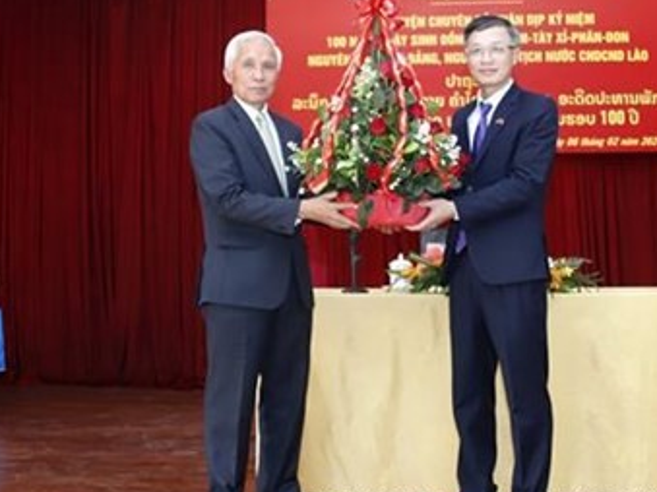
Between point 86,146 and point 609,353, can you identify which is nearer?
point 609,353

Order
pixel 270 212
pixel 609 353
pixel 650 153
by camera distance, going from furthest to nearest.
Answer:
pixel 650 153, pixel 609 353, pixel 270 212

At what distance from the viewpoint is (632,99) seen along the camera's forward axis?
4.84 metres

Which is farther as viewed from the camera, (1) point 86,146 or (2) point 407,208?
(1) point 86,146

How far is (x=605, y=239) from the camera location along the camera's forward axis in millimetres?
5065

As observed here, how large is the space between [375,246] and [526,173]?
115 inches

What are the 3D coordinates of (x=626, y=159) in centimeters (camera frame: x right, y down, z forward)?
(168, -48, 501)

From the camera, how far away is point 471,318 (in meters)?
2.37

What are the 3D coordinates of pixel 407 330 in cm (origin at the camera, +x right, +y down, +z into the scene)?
(24, 25, 276)

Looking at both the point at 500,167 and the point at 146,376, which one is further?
the point at 146,376

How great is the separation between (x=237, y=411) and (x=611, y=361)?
44.0 inches

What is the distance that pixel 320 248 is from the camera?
205 inches

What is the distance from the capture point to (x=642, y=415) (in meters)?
2.68

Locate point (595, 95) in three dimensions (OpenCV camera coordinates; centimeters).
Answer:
(146, -82, 488)

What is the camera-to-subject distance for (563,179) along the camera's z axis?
5083mm

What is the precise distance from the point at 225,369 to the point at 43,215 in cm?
360

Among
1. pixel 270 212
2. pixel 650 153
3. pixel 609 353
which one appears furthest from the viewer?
pixel 650 153

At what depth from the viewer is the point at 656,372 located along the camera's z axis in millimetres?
2674

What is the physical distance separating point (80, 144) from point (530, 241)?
3918 millimetres

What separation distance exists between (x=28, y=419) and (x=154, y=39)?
2.33m

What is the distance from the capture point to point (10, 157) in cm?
571

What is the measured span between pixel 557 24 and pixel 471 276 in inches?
118

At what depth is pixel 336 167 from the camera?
7.60ft
